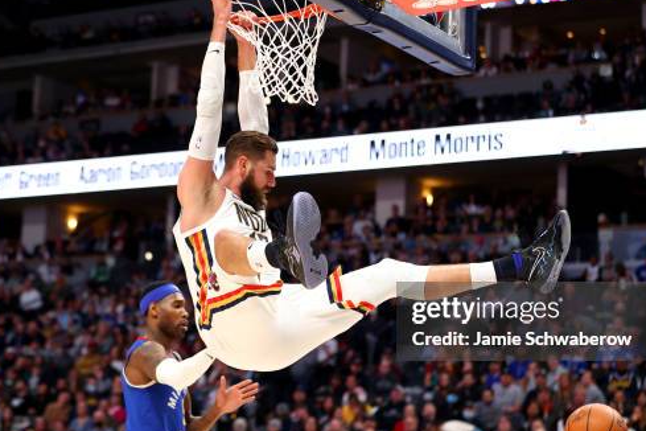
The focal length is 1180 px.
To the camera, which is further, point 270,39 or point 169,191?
point 169,191

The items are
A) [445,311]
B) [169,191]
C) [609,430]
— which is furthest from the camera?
[169,191]

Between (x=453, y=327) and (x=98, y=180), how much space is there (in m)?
7.74

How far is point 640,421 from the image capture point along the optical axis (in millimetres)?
12961

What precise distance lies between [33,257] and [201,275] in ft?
70.1

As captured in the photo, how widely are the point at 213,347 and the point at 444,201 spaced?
1675 cm

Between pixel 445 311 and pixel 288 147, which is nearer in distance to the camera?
pixel 445 311

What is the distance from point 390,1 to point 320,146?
10.0 metres

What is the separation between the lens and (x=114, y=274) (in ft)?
76.7

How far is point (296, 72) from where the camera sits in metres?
8.19

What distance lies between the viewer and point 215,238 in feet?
20.8

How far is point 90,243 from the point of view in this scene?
2701cm

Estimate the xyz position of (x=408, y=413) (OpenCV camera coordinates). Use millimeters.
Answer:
(1056, 2429, 14499)

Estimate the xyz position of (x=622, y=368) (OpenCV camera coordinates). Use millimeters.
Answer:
(3609, 1836, 14193)

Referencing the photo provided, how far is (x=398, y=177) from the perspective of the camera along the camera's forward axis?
81.2 ft

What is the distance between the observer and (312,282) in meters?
5.82

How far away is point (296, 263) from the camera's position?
5.78 m

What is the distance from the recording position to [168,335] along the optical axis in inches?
321

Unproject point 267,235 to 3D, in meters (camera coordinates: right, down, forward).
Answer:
(-0.31, 0.12, 6.67)

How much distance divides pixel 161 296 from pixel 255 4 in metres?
2.12

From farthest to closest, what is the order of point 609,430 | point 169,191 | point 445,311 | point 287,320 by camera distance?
point 169,191 > point 445,311 > point 609,430 > point 287,320

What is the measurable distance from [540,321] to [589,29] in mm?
14040

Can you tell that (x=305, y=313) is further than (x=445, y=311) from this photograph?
No
